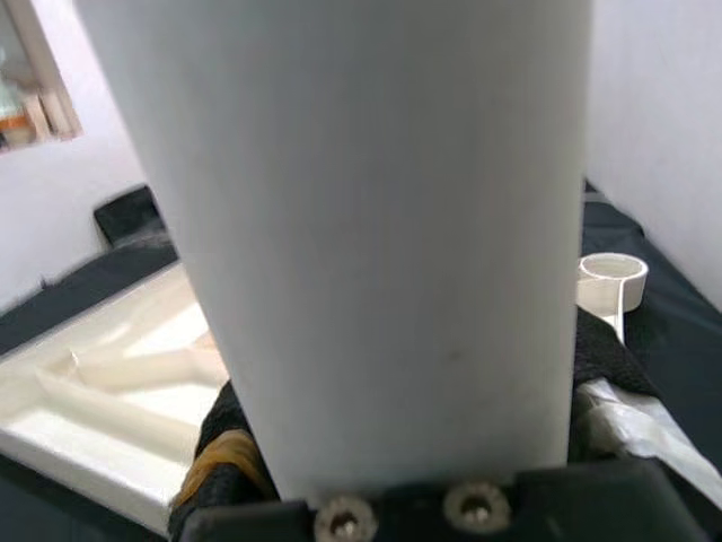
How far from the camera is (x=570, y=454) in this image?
7.5 cm

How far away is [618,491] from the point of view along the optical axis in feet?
0.183

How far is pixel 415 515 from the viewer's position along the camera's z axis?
0.059 metres

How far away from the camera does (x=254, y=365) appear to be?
2.39 inches

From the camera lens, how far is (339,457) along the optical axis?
6.3cm

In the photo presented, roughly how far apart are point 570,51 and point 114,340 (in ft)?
1.491

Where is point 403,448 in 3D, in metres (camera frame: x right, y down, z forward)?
(0.006, 0.025, 0.061)

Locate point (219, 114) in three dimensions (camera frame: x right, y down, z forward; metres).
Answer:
(-0.014, -0.014, 0.044)

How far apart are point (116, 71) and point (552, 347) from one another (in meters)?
0.061

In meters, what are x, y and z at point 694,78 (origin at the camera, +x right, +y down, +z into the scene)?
(0.317, -0.175, 0.436)

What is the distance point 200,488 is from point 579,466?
0.055m

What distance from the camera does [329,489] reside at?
0.219 ft

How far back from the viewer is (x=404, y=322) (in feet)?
0.172

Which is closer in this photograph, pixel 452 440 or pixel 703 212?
pixel 452 440

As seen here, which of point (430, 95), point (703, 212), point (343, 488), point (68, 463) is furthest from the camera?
point (703, 212)

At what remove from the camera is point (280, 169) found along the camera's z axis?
45 mm

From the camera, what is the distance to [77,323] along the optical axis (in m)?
0.397

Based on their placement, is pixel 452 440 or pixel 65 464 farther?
pixel 65 464

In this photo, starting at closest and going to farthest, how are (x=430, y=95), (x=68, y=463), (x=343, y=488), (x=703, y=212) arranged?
(x=430, y=95), (x=343, y=488), (x=68, y=463), (x=703, y=212)

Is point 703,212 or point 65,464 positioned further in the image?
point 703,212

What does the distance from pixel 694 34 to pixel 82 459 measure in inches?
24.44

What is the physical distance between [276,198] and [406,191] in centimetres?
1.3
